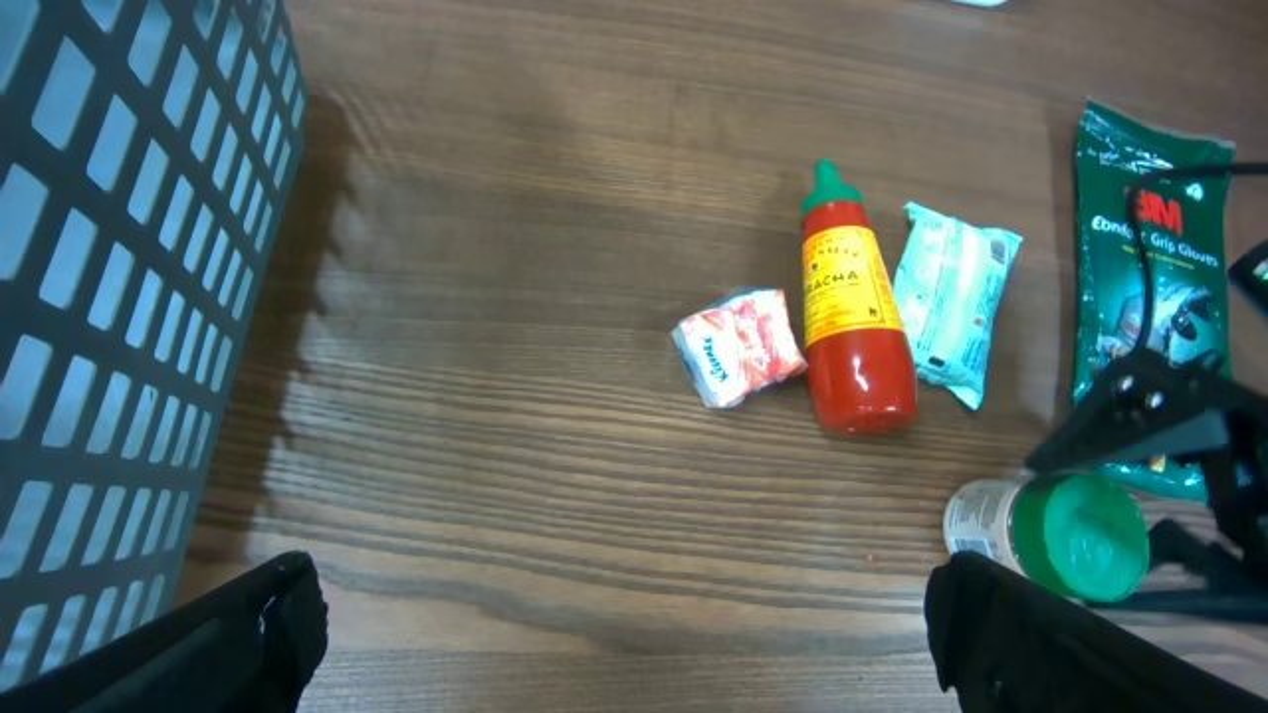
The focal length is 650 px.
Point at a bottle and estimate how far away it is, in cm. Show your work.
Position in the image: (856, 339)
Edges: (804, 304), (890, 289)
Size in pixels = sqrt((890 - 804)**2 + (304 - 289)**2) = 87 px
Physical size ~ 5.0 cm
Distance = focal length * physical size / size in pixels = 650 * 5.0 / 87 = 37.4 cm
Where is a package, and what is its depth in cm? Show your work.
Position in the image: (957, 256)
Edges: (926, 379), (964, 223)
Size in pixels = sqrt((964 - 926)**2 + (379 - 223)**2) = 161 px
Physical size ~ 10.9 cm
Distance = focal length * physical size / size in pixels = 650 * 10.9 / 161 = 44.0 cm
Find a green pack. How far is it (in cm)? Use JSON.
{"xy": [1124, 149], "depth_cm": 49.7}
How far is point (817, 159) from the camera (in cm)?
45.5
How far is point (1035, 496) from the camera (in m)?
0.336
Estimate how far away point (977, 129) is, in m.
0.490
